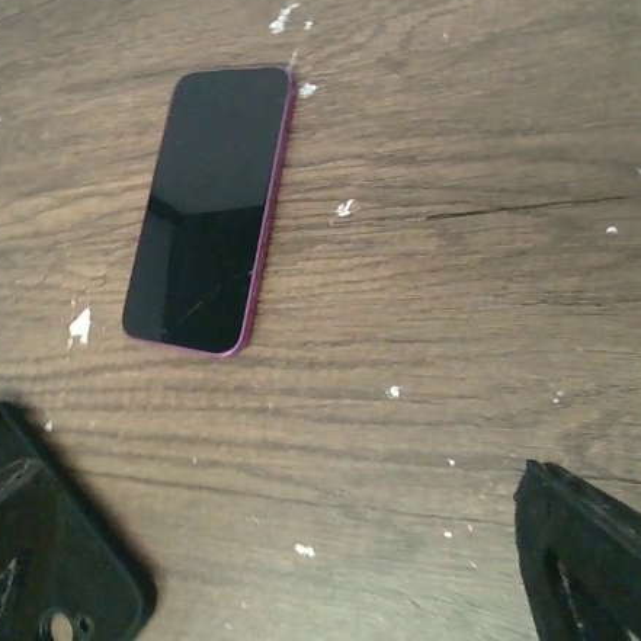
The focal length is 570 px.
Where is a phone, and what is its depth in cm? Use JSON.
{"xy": [201, 252], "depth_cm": 28.0}
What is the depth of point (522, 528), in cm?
9.5
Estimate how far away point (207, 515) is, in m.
0.264
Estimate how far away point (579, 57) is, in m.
0.230
